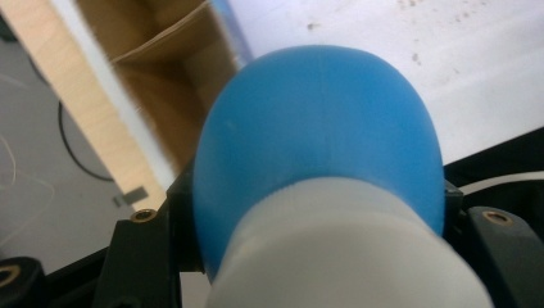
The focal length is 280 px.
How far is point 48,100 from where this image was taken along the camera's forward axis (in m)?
1.115

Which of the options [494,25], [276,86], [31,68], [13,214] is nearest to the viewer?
[276,86]

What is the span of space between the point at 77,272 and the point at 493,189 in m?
0.555

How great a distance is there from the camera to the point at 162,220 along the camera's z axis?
8.4cm

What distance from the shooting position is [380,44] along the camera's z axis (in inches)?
14.38

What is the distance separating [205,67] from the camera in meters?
0.388

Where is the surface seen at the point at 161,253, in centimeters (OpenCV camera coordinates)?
(-2.9, 2.6, 7.1)

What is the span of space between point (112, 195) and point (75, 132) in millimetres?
303

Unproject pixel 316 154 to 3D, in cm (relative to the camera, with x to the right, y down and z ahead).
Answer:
(1.2, 0.0, 7.8)

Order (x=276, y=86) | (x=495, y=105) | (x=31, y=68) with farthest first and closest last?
(x=31, y=68)
(x=495, y=105)
(x=276, y=86)

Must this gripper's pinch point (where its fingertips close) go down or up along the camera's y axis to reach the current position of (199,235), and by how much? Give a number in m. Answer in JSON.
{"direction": "down", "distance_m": 0.019}

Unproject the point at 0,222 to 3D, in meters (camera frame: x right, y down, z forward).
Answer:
(-1.262, 0.317, 1.288)

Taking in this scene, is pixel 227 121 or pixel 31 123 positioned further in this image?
pixel 31 123

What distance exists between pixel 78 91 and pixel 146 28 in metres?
0.192

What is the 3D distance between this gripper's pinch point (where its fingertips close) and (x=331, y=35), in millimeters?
309

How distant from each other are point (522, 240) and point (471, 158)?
44.1 centimetres

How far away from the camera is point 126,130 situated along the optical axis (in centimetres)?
44.1

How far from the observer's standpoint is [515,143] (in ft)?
1.334

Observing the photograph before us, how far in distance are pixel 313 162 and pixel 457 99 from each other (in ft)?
1.296

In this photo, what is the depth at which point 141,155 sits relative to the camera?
17.83 inches

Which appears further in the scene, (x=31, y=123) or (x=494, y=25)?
(x=31, y=123)

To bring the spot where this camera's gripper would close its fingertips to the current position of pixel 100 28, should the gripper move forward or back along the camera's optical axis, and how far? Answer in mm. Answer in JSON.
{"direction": "forward", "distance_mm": 123}

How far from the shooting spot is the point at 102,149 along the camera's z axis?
1.494ft

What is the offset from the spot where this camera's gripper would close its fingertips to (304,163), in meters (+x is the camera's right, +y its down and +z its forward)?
(-0.001, -0.005, -0.036)

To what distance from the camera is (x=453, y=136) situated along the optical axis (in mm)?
394

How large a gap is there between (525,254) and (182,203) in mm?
98

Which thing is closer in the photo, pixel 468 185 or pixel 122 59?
pixel 122 59
